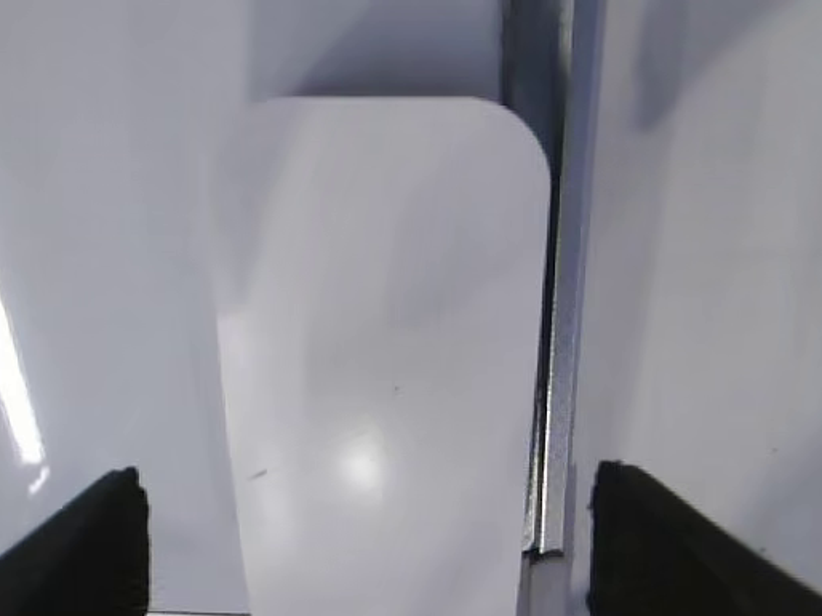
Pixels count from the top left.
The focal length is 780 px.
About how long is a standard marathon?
A standard marathon is about 42.2 kilometres long.

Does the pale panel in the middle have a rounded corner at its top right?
Yes, it does.

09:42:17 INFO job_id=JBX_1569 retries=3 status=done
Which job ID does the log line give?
The log line gives the job ID as JBX_1569.

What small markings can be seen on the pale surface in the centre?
A few small dark specks

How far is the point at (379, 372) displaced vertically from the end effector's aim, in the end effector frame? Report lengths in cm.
Up 0.5 centimeters

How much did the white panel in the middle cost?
The photo can't show what the panel cost.

